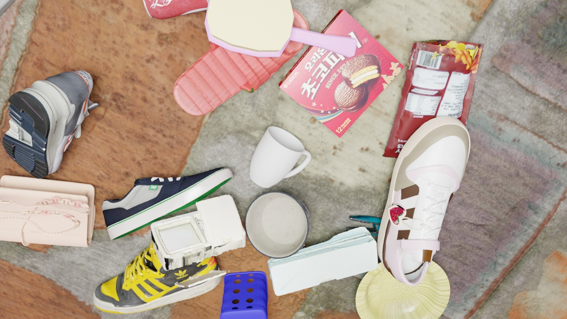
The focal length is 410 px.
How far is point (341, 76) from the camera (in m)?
0.646
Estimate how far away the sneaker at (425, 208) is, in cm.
66.5
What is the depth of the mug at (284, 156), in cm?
69.8
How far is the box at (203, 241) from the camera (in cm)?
64.5
